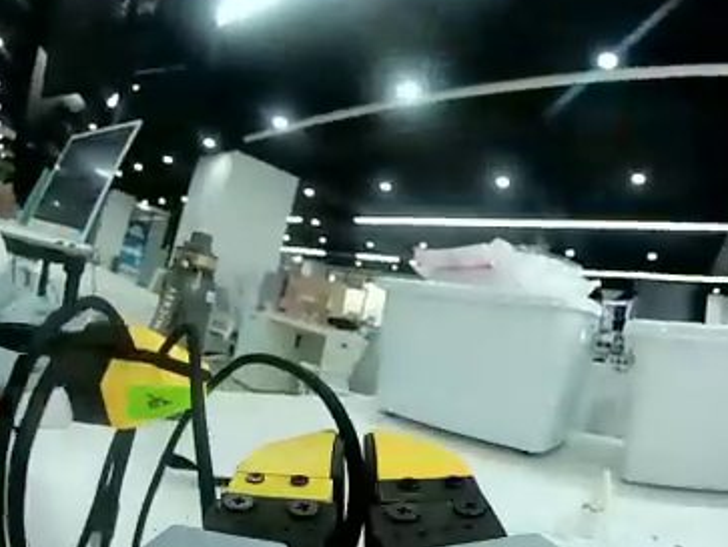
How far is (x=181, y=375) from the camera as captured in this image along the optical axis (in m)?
0.178

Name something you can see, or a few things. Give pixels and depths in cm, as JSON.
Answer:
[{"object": "laptop", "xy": [89, 187], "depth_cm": 66.7}]

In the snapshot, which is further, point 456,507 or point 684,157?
point 684,157

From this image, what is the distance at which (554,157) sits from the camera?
379.2cm

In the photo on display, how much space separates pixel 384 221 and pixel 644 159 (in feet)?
10.656

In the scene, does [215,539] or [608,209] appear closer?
[215,539]

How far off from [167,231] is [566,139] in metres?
5.080

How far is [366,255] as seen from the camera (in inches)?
220.86

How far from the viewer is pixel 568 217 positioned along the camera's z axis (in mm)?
4766

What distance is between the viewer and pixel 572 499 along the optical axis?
17.06 inches

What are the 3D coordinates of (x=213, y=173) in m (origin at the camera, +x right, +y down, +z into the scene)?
(-1.925, -1.248, 5.063)

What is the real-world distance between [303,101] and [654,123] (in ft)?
10.748

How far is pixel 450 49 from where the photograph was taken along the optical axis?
2.729m

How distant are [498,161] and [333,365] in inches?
106.34

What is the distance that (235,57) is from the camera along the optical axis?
11.091 feet

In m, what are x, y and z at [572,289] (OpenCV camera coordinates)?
(0.397, 0.038, 0.742)

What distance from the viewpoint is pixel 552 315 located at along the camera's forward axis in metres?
0.635

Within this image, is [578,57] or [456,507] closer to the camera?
[456,507]
